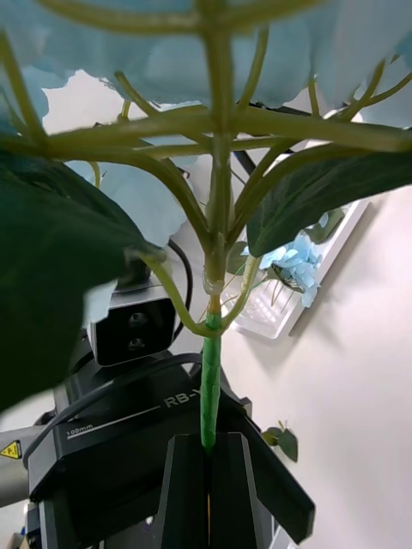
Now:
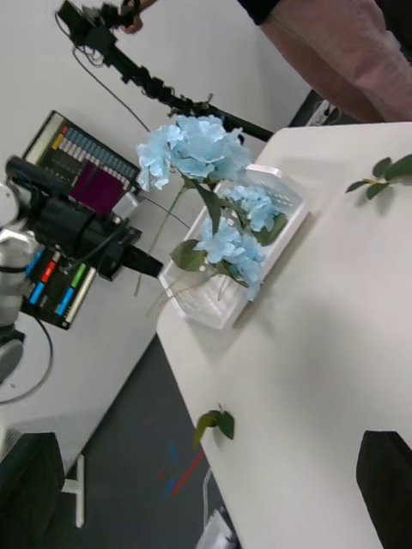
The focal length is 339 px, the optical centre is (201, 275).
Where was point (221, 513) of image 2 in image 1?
hidden
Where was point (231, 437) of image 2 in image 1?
[294, 458]
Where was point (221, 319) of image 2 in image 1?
[276, 327]
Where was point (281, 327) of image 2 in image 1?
[345, 336]
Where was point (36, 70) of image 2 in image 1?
[80, 89]
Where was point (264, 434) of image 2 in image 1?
[333, 460]
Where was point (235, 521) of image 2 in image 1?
out of view
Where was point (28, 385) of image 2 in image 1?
hidden
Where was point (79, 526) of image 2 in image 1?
[150, 525]
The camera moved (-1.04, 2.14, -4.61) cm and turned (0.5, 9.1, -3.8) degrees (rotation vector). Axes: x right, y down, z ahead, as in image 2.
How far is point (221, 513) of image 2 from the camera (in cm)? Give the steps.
Same point in image 1: hidden, so can't triangulate
Depth: about 146.7 cm
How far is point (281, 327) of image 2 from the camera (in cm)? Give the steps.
Same point in image 1: (345, 336)
Lens distortion: small
With the camera's turn undone = (345, 336) rotated by (-0.5, -9.1, 3.8) degrees = (281, 343)
Parallax in y = 343 - 327 = 16 px
Pixels from centre = 343 - 275 = 68 px
Depth = (focal length * move down - pixels from centre * move ahead) / parallax = (339 * 2.14 - 68 * (-4.61)) / 16 = (725.46 - (-313.48)) / 16 = 1038.94 / 16 = 64.9 cm
